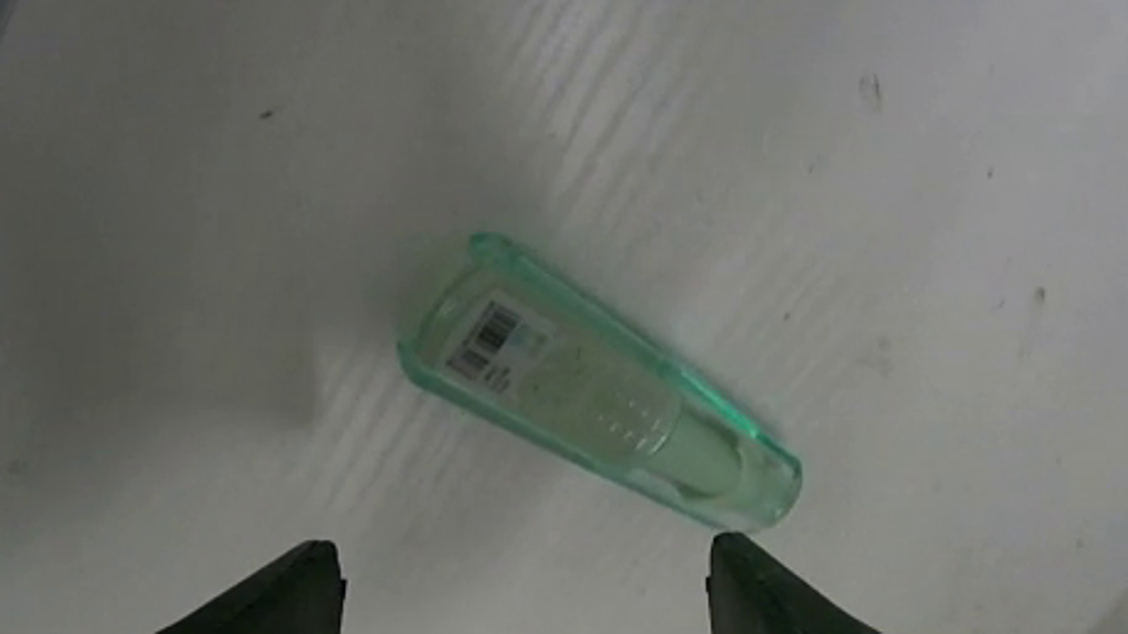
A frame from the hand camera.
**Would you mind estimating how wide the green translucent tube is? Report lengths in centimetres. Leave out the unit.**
2.7

